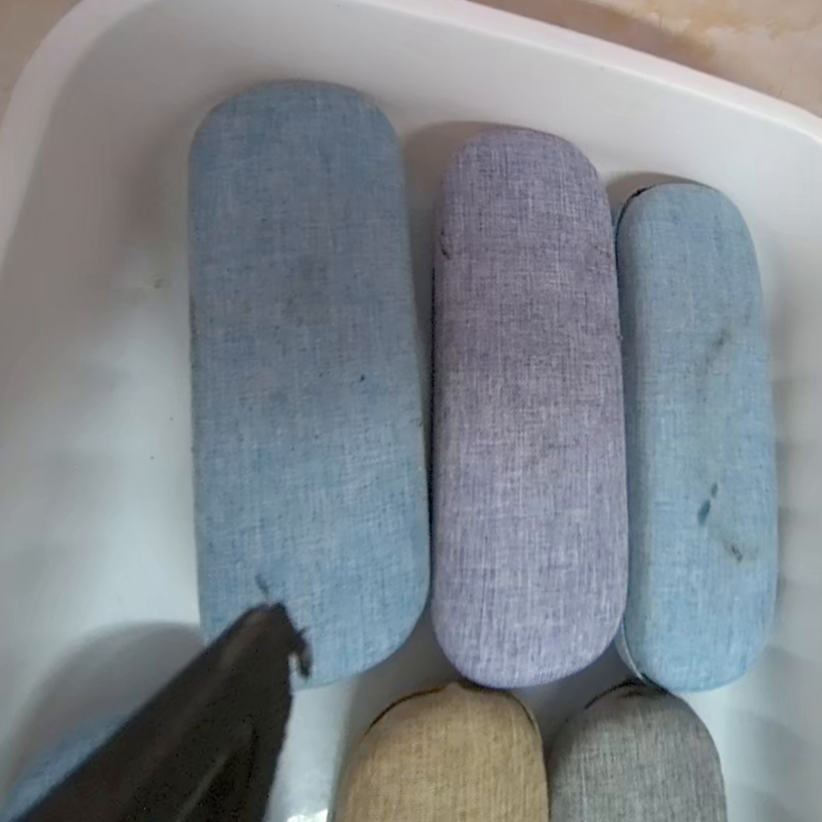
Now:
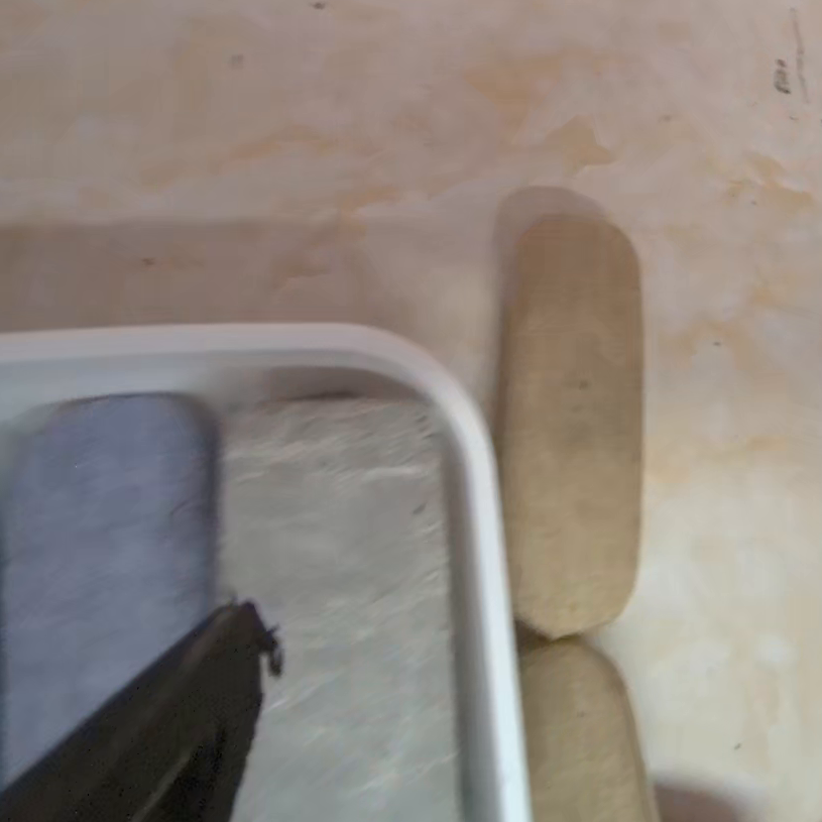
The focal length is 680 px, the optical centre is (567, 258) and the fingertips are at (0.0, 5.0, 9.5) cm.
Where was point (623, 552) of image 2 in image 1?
out of view
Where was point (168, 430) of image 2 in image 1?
[583, 174]
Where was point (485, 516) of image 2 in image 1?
out of view
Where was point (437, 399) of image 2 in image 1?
out of view
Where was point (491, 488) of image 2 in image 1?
out of view
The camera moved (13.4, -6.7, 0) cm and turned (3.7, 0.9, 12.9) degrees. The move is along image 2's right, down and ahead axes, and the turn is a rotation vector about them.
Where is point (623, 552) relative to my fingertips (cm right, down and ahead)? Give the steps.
Match in image 1: out of view, so can't triangulate
Depth by eye ≈ 26.1 cm
Right of the camera ≈ 2.2 cm
Down from the camera ≈ 10.6 cm
Offset = (right, down, depth) - fingertips = (2.2, 10.6, 26.1) - (0.0, 5.0, 9.5) = (2.2, 5.6, 16.6) cm
Would the fingertips close on that exact spot? no
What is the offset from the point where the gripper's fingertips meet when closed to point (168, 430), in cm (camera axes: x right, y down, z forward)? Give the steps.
Match in image 1: (583, 174)
Lens distortion: small
Without the rotation = (583, 174) rotated by (-3.7, -0.9, -12.9) degrees = (558, 218)
Parallax in x = 558 - 168 = 390 px
Pixels from centre = 558 - 567 = -9 px
Depth = (focal length · move right - pixels from centre · move ahead) / parallax = (680 · 13.4 - (-9) · 0) / 390 = (9112 - 0) / 390 = 9112 / 390 = 23.4 cm
Right of the camera ≈ -13.8 cm
Down from the camera ≈ 5.6 cm
Offset = (right, down, depth) - fingertips = (-13.8, 5.6, 23.4) - (0.0, 5.0, 9.5) = (-13.8, 0.6, 13.9) cm
Would the fingertips close on that exact spot? no
